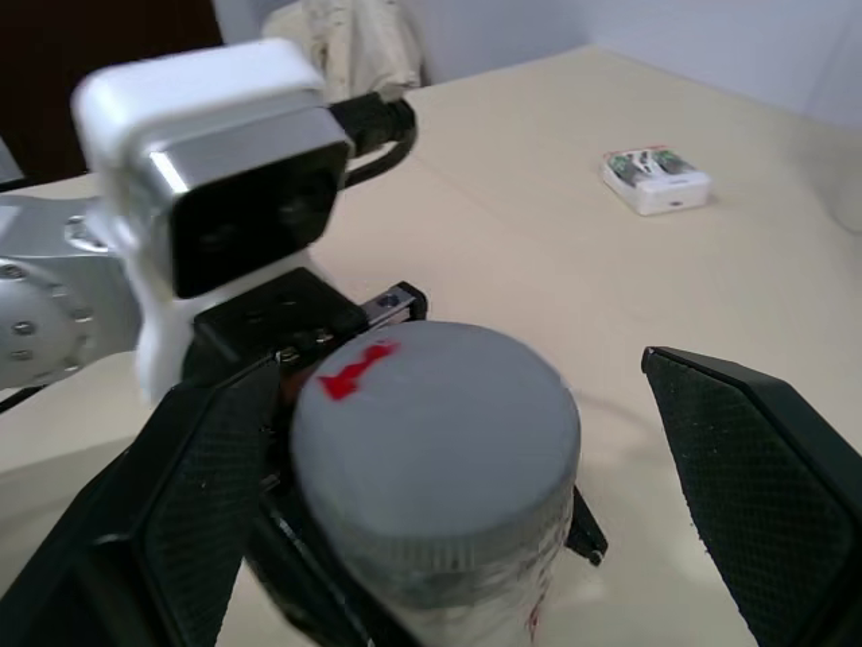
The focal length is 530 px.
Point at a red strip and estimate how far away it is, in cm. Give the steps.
Position in the image: (340, 384)
Opposite edges: (325, 391), (398, 347)
Apparent span = √((398 − 325)² + (391 − 347)²) = 85 px
Actual span ≈ 1.5 cm
Depth = focal length × actual span / apparent span = 530 × 1.5 / 85 = 9.4 cm
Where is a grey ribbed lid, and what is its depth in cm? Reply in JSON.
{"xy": [438, 468], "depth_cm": 7.9}
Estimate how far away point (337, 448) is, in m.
0.08
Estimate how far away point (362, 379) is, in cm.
9.3
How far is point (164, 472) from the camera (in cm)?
6.2
